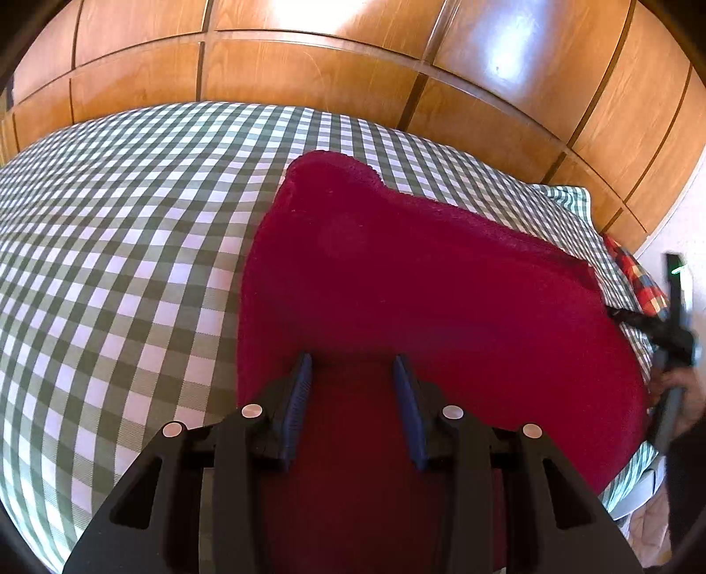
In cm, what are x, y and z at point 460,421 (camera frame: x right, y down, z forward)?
(3.3, 3.9, 7.2)

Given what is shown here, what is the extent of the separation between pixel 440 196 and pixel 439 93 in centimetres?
28.0

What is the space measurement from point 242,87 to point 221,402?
1.695 feet

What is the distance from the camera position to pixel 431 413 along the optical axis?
79mm

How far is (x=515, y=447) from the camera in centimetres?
6.2

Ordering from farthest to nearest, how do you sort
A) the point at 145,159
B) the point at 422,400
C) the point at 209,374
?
the point at 145,159, the point at 209,374, the point at 422,400

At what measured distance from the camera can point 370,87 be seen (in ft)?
1.242

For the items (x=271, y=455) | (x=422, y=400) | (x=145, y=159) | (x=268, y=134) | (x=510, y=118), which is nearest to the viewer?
(x=271, y=455)

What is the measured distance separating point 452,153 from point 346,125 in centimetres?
19.8

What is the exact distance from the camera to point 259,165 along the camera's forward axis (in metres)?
0.236

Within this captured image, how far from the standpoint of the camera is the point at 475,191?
34.4 centimetres

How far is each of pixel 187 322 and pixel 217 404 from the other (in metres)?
0.050

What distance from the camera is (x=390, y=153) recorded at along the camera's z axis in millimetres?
326

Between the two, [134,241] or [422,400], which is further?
[134,241]

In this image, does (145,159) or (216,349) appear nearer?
(216,349)

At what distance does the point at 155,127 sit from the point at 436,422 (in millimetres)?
452

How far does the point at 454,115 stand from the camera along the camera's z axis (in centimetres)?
41.3

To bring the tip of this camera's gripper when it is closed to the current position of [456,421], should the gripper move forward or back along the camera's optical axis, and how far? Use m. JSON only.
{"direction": "back", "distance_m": 0.058}

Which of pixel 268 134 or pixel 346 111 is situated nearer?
pixel 268 134

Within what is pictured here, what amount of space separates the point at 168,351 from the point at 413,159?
36.0 centimetres

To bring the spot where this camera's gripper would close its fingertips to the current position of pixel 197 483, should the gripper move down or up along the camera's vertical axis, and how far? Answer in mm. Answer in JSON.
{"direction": "down", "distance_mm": 19}

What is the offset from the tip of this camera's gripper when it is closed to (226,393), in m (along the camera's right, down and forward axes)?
(-0.061, 0.012, -0.016)

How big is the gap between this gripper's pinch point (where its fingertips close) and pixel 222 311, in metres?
0.078

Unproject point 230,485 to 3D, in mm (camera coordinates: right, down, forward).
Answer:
(-29, 44, 47)

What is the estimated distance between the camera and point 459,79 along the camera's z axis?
1.159 ft

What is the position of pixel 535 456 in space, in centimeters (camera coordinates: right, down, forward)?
(5.1, 4.5, 5.2)

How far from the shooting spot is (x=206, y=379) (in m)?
0.115
